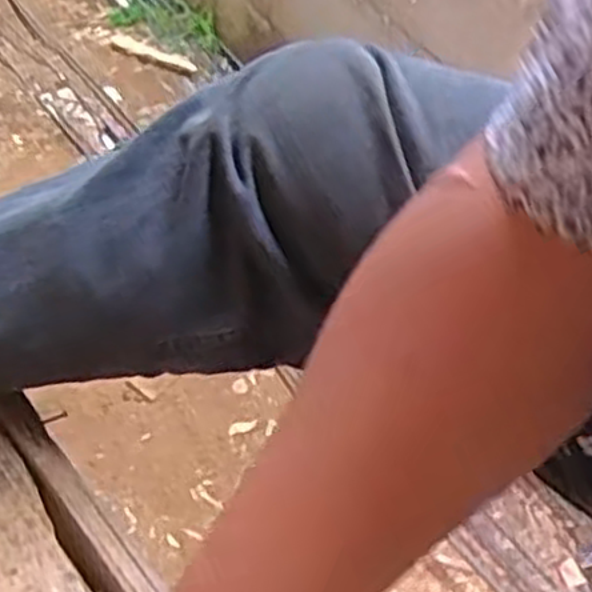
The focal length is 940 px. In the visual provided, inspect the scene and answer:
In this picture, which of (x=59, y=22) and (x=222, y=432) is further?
(x=59, y=22)

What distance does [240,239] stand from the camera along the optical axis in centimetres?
55.7

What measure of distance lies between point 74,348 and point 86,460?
0.859m

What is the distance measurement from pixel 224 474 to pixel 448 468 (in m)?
1.106

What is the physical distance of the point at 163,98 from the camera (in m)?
2.243

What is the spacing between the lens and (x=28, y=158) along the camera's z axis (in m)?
1.894

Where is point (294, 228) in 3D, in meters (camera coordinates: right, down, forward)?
(-0.002, -0.039, 0.560)

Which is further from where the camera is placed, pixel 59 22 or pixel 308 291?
pixel 59 22

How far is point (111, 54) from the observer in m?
2.426

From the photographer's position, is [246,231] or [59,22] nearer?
[246,231]

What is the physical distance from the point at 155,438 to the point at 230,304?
89.0 centimetres

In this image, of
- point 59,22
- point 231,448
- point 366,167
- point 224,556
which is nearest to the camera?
point 224,556

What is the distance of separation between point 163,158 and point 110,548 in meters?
0.248

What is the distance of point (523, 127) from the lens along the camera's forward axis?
0.308 meters

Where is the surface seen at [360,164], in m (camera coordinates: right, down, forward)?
(0.036, -0.074, 0.550)

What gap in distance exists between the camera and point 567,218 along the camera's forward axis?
0.300m

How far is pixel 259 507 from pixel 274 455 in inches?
0.72

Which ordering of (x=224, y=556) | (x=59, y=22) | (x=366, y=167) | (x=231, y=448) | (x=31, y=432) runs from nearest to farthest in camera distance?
(x=224, y=556) < (x=366, y=167) < (x=31, y=432) < (x=231, y=448) < (x=59, y=22)

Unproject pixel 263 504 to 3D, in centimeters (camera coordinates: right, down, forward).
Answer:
(-1.1, 7.0, 31.2)

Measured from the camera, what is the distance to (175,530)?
4.371ft

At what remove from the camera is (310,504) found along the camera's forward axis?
0.310 metres

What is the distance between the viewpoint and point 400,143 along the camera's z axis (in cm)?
52.0

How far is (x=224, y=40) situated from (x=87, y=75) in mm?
378
